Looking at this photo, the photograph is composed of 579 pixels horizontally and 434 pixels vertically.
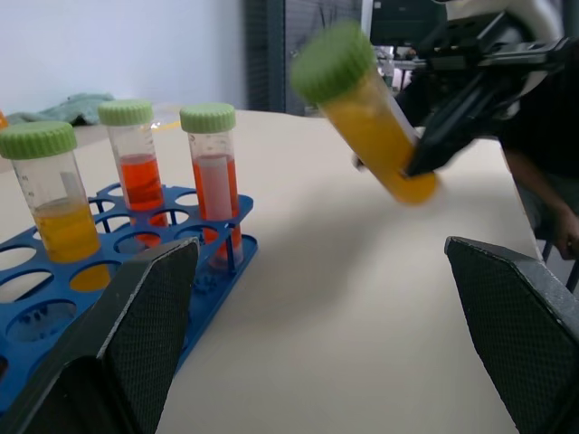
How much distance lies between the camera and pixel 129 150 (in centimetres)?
24.0

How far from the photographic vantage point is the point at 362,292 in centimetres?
24.7

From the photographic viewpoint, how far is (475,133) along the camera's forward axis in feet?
0.57

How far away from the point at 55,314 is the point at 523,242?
1.145 feet

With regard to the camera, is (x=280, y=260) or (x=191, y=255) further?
(x=280, y=260)

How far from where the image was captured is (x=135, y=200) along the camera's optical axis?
25.7 centimetres

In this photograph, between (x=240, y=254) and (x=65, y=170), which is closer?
(x=65, y=170)

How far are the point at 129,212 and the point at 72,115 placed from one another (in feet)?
1.71

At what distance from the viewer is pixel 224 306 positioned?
0.772 feet

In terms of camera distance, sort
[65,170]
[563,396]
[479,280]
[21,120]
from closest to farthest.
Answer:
[563,396], [479,280], [65,170], [21,120]

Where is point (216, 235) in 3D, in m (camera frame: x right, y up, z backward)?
(-0.049, -0.012, -0.237)

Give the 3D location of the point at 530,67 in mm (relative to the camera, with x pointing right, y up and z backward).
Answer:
(117, 74, -172)

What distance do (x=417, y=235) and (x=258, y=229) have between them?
14.0 cm

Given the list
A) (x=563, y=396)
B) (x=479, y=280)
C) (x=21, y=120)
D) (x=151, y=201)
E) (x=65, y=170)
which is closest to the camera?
(x=563, y=396)

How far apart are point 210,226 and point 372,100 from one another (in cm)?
13.5

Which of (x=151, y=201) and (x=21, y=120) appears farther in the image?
(x=21, y=120)

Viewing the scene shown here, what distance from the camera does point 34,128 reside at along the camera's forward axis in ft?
0.57

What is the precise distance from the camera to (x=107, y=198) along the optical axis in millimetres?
280

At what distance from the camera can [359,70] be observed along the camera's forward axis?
14.1 cm

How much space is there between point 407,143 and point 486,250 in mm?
102

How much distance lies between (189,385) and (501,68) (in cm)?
22.9

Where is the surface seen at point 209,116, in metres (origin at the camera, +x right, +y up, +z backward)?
(-0.048, 0.061, -0.211)

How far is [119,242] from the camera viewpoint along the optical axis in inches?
8.83
